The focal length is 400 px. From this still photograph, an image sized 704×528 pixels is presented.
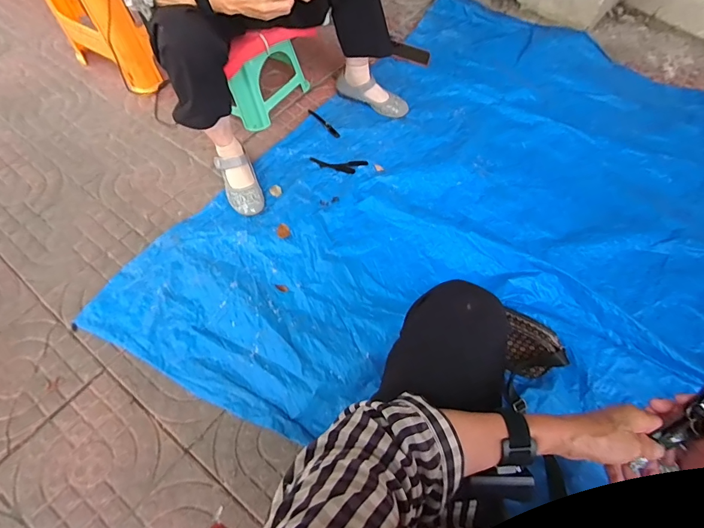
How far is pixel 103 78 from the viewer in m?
1.347

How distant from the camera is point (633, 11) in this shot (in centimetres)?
131.8

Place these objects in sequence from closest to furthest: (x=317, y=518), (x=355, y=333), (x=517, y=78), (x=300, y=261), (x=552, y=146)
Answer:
(x=317, y=518) → (x=355, y=333) → (x=300, y=261) → (x=552, y=146) → (x=517, y=78)

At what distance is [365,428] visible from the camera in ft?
1.184

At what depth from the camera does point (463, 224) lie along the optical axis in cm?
101.5

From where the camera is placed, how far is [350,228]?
103.3 cm

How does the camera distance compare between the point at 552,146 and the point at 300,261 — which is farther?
the point at 552,146

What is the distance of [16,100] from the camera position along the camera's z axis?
4.274ft

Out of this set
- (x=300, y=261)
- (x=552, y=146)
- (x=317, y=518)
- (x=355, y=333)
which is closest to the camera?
(x=317, y=518)

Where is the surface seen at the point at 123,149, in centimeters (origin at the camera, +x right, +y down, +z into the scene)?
(-63.9, -32.3, 118.8)

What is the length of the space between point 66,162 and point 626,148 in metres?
1.570

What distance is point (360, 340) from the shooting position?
87.9cm

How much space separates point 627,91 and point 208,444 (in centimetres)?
146.7

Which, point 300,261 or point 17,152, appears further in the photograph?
point 17,152

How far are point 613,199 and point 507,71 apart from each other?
1.796ft

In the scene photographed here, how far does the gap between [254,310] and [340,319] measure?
191 mm

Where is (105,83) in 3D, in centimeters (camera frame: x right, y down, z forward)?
(-76.8, -56.8, 132.9)

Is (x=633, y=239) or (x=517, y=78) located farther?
(x=517, y=78)

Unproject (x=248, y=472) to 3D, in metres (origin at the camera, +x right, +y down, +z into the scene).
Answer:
(-0.195, 0.397, 0.785)

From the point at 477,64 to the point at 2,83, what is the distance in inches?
59.44

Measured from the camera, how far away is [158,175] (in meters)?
1.122

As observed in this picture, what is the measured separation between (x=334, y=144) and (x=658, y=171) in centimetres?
90.2

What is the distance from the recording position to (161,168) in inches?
44.55
